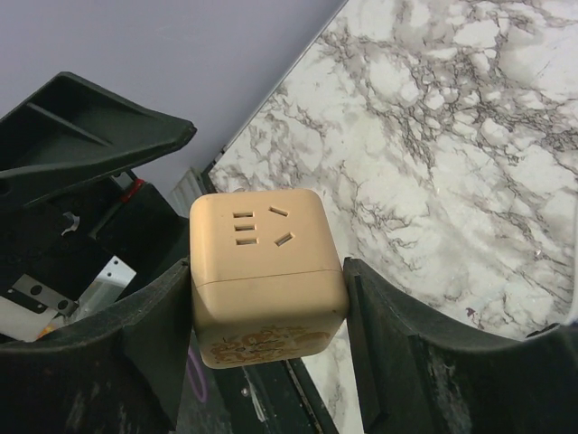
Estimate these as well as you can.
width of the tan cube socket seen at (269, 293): 52 mm
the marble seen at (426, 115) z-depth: 463 mm
